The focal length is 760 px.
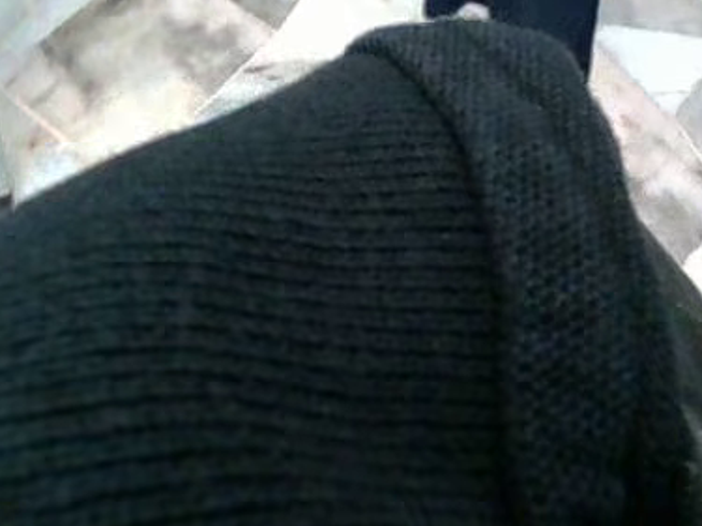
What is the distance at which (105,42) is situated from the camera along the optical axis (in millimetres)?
1120

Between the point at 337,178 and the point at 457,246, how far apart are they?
0.012m

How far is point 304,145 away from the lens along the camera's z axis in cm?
6.6

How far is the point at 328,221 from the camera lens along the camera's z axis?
0.207ft

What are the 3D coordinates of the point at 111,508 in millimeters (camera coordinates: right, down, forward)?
(-20, 20, 65)

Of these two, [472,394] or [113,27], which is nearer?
[472,394]

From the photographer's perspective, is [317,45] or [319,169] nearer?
[319,169]

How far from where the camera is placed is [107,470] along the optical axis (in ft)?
0.217

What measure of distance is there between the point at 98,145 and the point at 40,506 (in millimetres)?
1013

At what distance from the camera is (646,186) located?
0.895 m

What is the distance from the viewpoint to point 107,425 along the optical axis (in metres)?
0.067

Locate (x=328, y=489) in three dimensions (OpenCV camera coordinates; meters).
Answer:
(-0.002, 0.020, 0.070)

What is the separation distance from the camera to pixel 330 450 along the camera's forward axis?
0.070m

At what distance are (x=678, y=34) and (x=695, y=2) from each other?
0.076 metres

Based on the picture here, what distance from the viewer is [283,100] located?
0.235 ft

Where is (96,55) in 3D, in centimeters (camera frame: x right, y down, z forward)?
(-36.5, -30.1, 110.6)

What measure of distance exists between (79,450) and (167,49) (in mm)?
1109

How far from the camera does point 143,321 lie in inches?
2.79

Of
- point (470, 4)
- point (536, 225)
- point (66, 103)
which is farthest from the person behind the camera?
point (66, 103)

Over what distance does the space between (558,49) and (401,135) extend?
0.019 m

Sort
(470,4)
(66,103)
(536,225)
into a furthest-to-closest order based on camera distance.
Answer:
(66,103) → (470,4) → (536,225)

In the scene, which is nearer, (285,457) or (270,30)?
(285,457)
